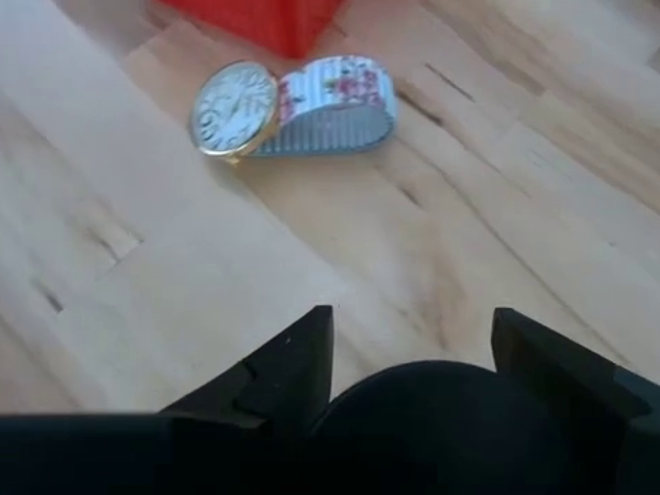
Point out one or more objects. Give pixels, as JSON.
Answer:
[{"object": "white band", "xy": [297, 106]}]

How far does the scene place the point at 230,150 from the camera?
17.0cm

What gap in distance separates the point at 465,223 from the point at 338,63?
0.079 meters

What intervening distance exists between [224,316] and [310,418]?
3.81 inches

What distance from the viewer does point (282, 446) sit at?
2.66 inches

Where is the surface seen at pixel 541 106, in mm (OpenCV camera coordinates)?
(97, -65, 196)

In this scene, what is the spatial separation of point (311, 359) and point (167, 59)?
182 mm

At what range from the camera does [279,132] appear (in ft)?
0.574

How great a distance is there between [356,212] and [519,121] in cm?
8.6

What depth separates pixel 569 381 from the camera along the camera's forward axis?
68mm

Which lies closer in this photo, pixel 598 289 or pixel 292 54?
pixel 598 289

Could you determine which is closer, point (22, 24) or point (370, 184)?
point (370, 184)

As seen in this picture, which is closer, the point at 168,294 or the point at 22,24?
the point at 168,294

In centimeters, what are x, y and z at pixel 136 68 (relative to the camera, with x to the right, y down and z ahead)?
(-8.7, -8.1, 21.0)

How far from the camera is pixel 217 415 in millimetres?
59

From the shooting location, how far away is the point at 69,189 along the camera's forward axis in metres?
0.191

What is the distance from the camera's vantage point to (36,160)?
19.7 cm

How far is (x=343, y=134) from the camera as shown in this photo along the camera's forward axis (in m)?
0.177
